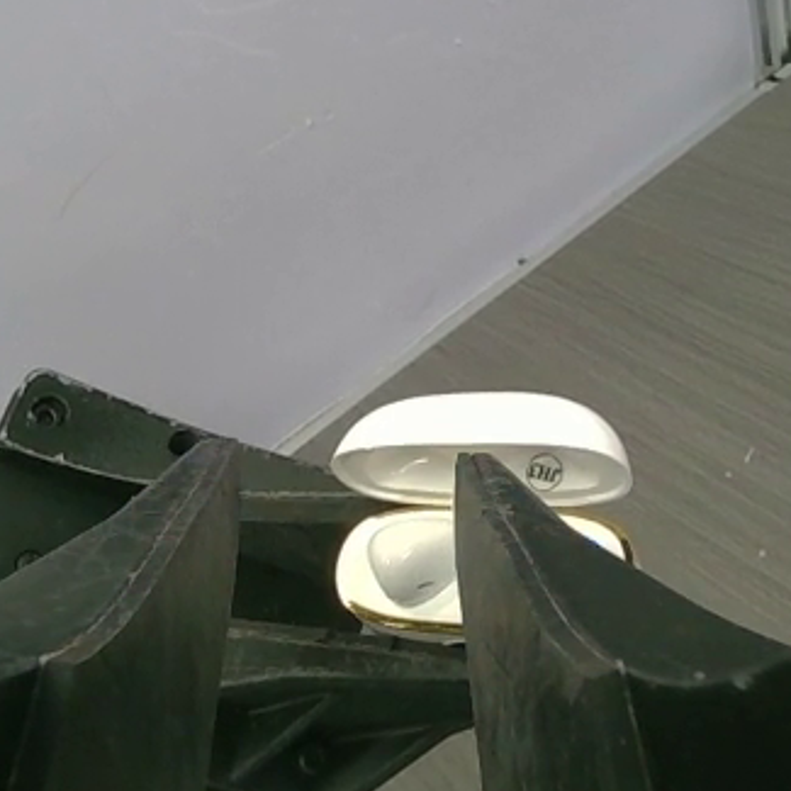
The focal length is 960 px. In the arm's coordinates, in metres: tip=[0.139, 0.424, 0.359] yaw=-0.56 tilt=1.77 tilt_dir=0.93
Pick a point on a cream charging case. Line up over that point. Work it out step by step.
Cream charging case: at (395, 573)
Going straight down, the gripper lands at: (402, 584)
Error right in the picture ≈ -0.002 m
Error up in the picture ≈ 0.003 m
Picture right, in the arm's axes = (cos(yaw), sin(yaw)) = (cos(-0.56), sin(-0.56)) = (0.847, -0.531)
Picture up, in the arm's axes = (-sin(yaw), cos(yaw)) = (0.531, 0.847)
Move = error right × picture right + error up × picture up = -0.002 × (0.847, -0.531) + 0.003 × (0.531, 0.847) = (0.000, 0.004) m
Goal = tip + move = (0.139, 0.424) + (0.000, 0.004) = (0.139, 0.428) m
Length of the move = √(0.000² + 0.004²) = 0.004 m
Lined up before moving (within 0.02 m)? 0.004 < 0.02, so yes
